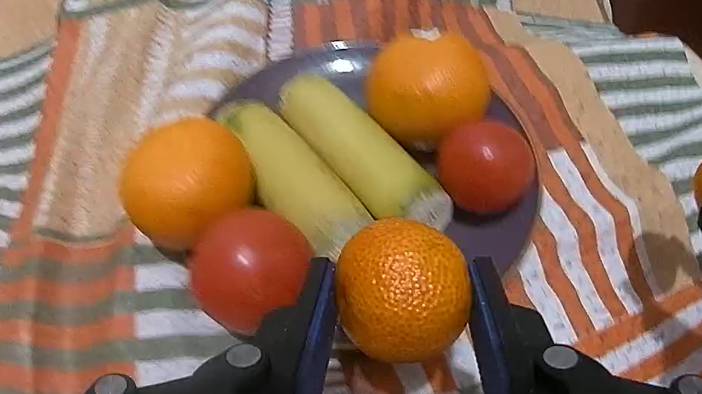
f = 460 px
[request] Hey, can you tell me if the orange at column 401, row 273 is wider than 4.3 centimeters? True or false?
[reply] false
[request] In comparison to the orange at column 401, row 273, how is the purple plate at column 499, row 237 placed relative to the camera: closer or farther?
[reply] farther
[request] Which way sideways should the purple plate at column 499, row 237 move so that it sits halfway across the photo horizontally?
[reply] left
